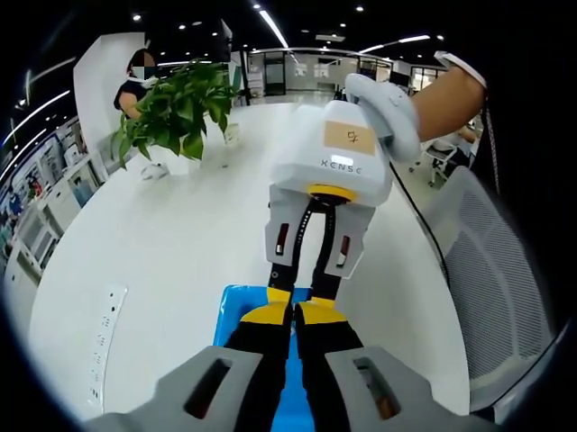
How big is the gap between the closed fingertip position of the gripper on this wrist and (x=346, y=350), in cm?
6.3

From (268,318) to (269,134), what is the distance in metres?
0.78

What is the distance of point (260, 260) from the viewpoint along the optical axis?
0.30 metres

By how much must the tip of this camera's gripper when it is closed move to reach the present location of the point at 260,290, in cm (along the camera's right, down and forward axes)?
(-4.1, 2.7, 9.1)

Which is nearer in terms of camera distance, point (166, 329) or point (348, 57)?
point (166, 329)

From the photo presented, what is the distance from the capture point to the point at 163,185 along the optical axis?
0.48m

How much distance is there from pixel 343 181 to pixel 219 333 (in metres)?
0.19

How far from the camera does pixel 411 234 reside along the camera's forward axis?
0.33 m

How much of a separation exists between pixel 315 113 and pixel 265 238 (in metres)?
0.11

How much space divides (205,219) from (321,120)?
35.0 cm

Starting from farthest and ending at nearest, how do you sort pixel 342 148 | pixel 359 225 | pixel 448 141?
pixel 448 141, pixel 359 225, pixel 342 148

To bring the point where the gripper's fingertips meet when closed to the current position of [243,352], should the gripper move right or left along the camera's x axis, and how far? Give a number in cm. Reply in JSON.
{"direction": "left", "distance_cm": 2.1}

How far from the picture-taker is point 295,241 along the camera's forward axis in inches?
6.15

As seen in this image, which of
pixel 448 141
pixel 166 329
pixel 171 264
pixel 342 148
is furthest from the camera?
pixel 448 141

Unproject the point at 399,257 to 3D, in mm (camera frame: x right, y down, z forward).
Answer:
(186, 72, 288)

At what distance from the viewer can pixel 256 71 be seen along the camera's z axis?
4675 mm

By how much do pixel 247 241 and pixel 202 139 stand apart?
301mm

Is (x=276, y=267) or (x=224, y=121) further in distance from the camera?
(x=224, y=121)

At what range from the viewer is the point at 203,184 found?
0.47 meters

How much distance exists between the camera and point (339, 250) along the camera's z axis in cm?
15.5

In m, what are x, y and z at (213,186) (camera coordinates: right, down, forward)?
(-0.206, -0.076, 0.460)

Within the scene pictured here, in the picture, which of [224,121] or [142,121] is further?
[224,121]

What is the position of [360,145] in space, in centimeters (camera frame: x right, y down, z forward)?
(3.2, -3.4, 8.3)

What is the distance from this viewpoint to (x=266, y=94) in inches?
204.94

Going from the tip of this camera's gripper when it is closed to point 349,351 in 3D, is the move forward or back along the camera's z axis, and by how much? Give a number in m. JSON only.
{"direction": "back", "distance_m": 0.061}

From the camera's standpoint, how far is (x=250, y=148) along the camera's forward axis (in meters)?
0.64

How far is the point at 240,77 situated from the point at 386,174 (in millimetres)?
1741
